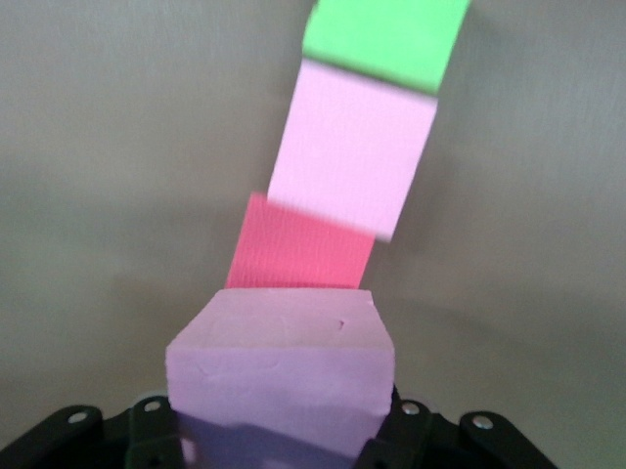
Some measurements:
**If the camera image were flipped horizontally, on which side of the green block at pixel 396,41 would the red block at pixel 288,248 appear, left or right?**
right

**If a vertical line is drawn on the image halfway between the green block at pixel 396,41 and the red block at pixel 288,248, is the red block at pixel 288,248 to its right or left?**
left

